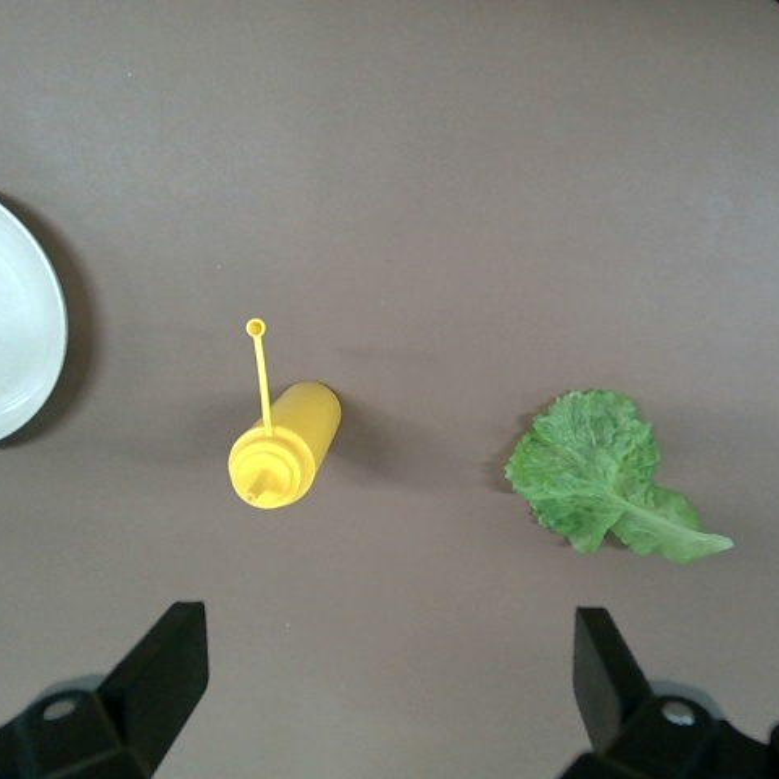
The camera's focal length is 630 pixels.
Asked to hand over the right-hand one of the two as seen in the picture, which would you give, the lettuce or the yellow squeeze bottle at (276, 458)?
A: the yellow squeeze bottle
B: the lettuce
B
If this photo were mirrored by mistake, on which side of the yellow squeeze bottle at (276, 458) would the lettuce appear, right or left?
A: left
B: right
A
